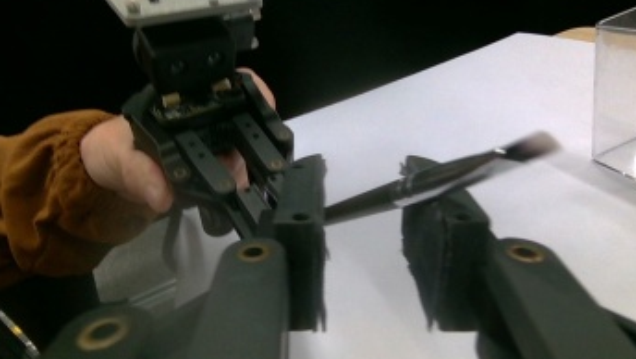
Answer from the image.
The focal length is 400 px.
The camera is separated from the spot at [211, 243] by 34 cm.
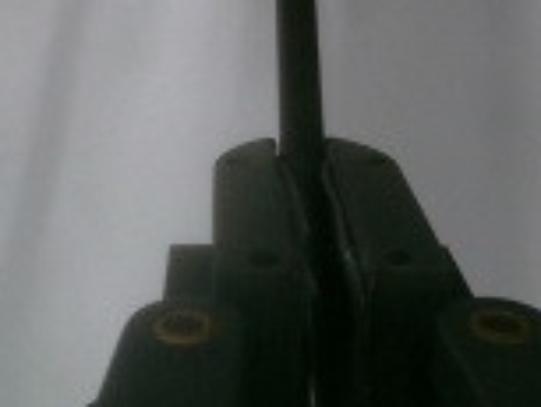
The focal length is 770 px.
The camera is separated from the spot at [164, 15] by 17 cm.
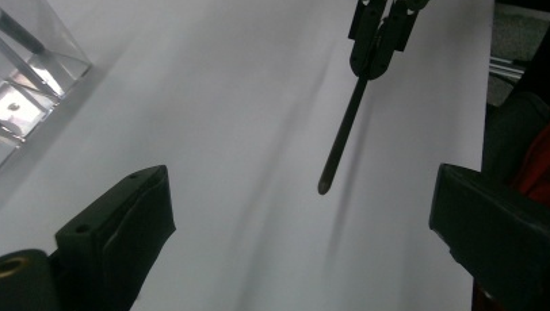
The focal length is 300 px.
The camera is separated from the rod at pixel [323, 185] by 14 cm.
